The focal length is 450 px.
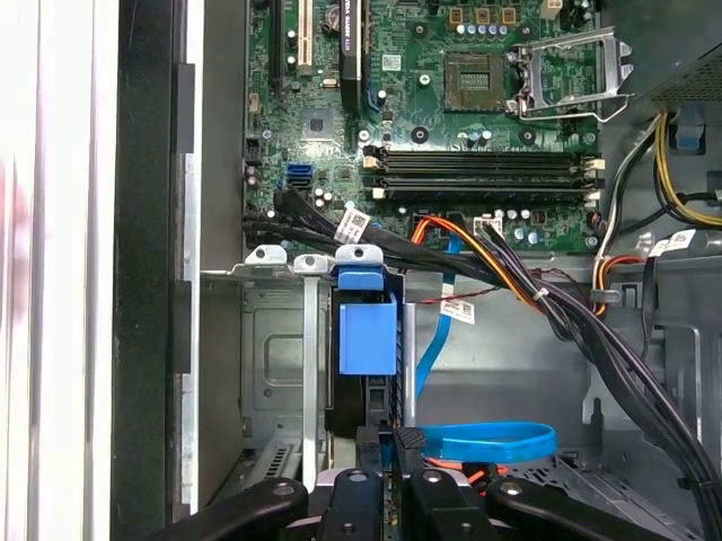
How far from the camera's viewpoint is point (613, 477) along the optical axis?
0.958 feet

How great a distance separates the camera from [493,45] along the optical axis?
313 mm

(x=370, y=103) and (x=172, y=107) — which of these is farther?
(x=370, y=103)

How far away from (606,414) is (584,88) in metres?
0.220

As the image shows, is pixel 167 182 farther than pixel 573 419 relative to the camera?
No

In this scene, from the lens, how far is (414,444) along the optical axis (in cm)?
14.6

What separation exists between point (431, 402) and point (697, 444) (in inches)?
6.43

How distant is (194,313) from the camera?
0.155 meters

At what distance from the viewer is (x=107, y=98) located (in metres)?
0.327

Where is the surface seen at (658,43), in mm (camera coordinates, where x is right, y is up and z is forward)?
(177, 138, 262)

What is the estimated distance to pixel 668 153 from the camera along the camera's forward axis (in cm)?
32.2

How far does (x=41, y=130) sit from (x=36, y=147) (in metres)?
0.013

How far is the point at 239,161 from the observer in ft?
0.964

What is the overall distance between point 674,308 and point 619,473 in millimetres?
121

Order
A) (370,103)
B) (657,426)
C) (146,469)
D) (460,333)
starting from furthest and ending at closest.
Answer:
(460,333)
(370,103)
(657,426)
(146,469)

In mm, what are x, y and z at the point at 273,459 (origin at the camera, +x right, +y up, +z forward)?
(-54, -115, 281)

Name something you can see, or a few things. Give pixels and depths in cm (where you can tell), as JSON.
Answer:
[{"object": "motherboard", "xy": [485, 125], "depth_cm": 31.2}, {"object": "disk", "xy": [367, 336], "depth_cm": 16.5}, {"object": "blue flat cable", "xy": [485, 441]}, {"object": "metal drive cage", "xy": [276, 351], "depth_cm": 31.9}]

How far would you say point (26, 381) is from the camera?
1.053 ft
